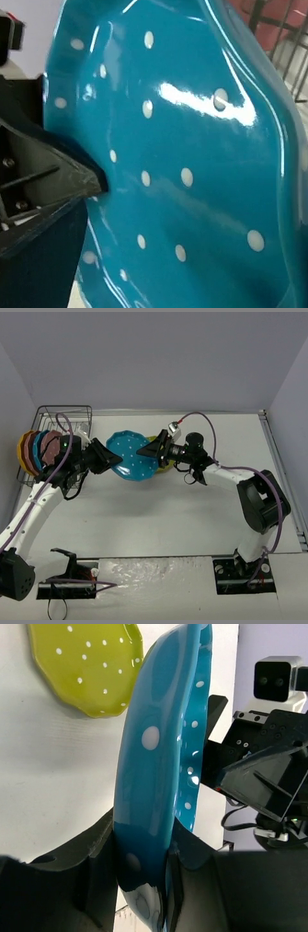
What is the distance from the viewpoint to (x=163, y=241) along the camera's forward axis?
0.507 feet

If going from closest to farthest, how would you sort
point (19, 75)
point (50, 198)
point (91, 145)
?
1. point (91, 145)
2. point (50, 198)
3. point (19, 75)

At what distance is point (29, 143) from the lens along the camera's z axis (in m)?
0.231

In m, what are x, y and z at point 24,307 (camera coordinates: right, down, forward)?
(-0.034, 0.040, 0.097)

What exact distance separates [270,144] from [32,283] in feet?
0.241

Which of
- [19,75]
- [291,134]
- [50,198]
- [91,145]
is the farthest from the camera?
[19,75]

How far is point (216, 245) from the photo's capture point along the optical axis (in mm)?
115

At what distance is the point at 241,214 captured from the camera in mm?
103

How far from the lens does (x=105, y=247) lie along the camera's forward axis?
0.202 m

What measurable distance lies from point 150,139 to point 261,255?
6.9cm

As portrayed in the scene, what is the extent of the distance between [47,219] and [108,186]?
80 millimetres

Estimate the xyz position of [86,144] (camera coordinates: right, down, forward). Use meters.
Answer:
(-0.038, -0.005, 0.207)

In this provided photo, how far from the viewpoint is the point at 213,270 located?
0.385ft

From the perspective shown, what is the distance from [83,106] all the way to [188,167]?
0.307 feet

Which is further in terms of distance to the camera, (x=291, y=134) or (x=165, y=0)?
(x=165, y=0)

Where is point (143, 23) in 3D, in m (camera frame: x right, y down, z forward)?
(-0.004, -0.048, 0.133)

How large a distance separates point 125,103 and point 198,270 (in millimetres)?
77

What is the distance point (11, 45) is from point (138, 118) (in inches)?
6.85

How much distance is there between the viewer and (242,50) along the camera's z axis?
0.088 meters

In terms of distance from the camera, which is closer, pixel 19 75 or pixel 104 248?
pixel 104 248

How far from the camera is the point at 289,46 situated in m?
0.472

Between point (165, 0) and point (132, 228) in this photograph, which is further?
point (132, 228)

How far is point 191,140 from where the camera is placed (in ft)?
0.386
